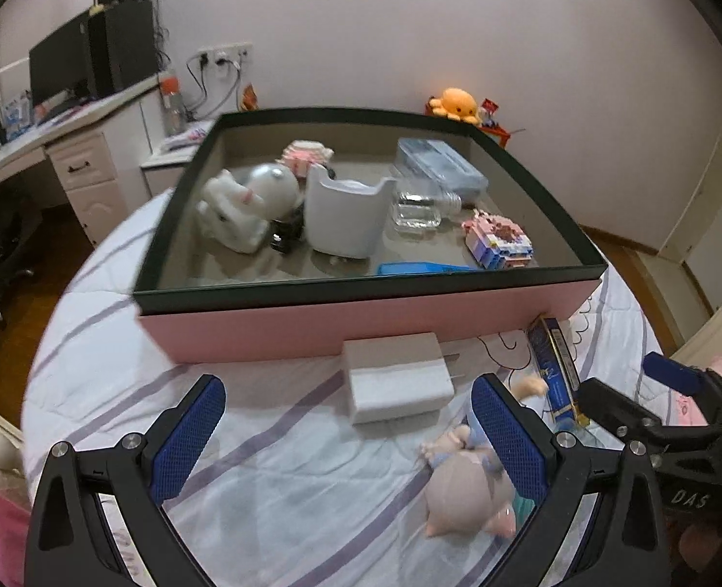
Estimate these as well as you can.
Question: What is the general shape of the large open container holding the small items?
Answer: Rectangular box

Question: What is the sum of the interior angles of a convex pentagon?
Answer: The interior angles of a convex pentagon sum to 540 degrees.

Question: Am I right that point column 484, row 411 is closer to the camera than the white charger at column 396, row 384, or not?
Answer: yes

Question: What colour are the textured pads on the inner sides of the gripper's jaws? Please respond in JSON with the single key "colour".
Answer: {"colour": "blue"}

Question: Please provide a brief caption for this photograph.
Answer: Gripper facing an open box of trinkets

